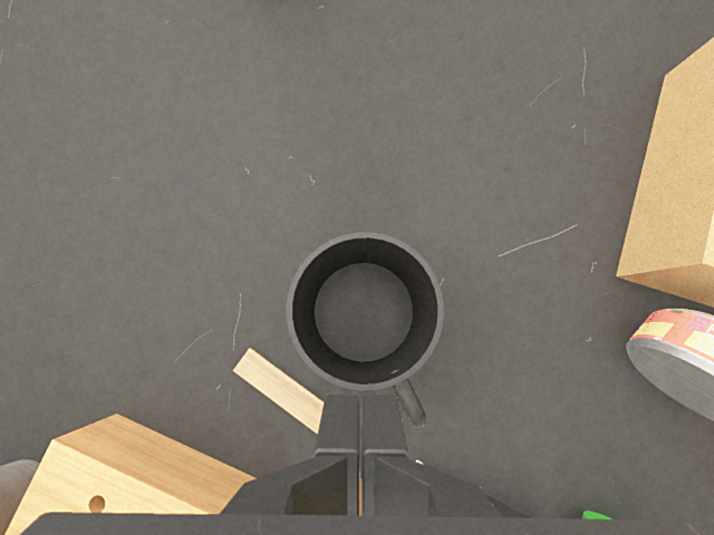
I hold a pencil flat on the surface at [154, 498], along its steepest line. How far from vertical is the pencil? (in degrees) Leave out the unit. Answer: 90
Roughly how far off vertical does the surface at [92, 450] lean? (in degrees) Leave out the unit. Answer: 1
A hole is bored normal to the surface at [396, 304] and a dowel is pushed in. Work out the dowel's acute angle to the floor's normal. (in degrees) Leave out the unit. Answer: 0
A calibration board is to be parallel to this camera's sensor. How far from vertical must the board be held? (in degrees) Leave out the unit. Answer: 83
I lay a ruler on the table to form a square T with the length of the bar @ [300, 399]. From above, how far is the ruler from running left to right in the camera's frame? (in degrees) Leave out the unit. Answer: 50
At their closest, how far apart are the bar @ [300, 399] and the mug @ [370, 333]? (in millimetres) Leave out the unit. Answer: 33
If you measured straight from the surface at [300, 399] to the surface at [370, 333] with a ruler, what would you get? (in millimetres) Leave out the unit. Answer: 73
